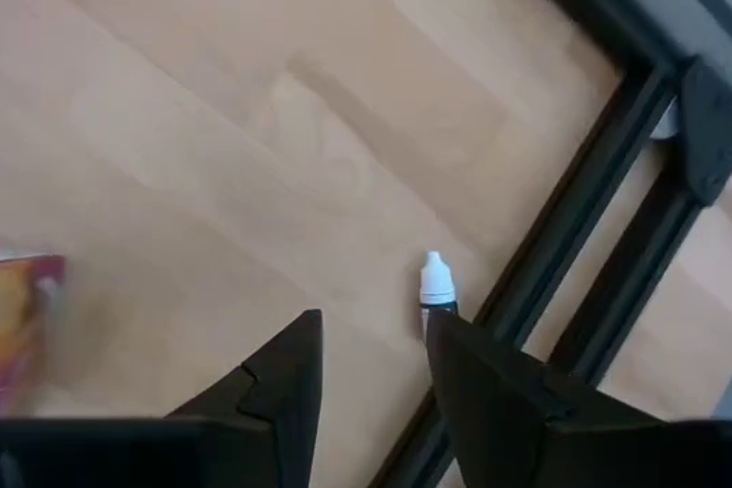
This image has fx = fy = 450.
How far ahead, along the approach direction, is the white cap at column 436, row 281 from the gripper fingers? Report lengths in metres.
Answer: The white cap at column 436, row 281 is 0.115 metres ahead.
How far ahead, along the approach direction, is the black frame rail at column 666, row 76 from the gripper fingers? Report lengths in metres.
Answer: The black frame rail at column 666, row 76 is 0.166 metres ahead.
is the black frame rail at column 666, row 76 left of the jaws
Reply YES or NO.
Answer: NO
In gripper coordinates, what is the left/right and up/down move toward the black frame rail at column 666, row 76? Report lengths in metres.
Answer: You'd move 0.174 metres right and 0.060 metres up.
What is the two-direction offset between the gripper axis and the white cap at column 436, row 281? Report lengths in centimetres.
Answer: It's 4.4 centimetres right and 4.0 centimetres down in the gripper's frame.
